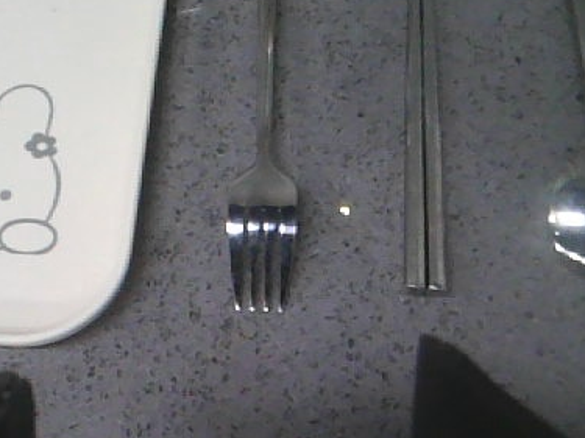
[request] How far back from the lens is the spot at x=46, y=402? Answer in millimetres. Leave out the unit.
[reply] 242
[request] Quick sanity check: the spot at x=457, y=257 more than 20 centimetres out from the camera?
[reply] Yes.
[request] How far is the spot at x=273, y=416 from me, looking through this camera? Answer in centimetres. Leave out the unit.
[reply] 24
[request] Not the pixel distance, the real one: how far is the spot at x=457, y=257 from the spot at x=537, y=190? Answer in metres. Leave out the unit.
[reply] 0.04
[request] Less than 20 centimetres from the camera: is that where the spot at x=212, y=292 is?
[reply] No.
